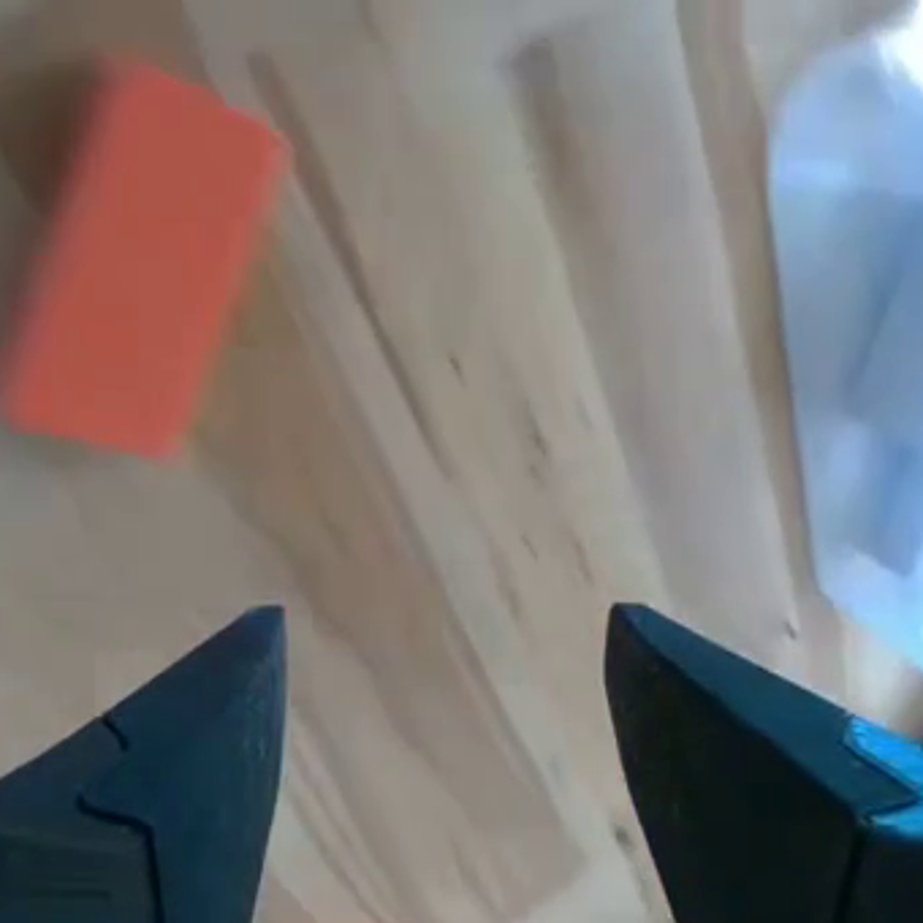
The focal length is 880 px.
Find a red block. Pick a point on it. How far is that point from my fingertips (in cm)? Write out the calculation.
Where the fingertips would meet: at (458, 642), depth ~ 10.9 cm
Red block: at (139, 259), depth ~ 14.2 cm
Forward = object depth - fingertip depth = 14.2 - 10.9 = 3.3 cm
Right of the fingertips ~ -4.8 cm
Down from the fingertips ~ -5.6 cm
Straight-line distance = sqrt(forward**2 + right**2 + down**2) = sqrt(3.3**2 + (-4.8)**2 + (-5.6)**2) = 8.1 cm
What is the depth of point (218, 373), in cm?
17.6
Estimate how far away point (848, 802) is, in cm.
6.2
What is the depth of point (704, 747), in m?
0.08
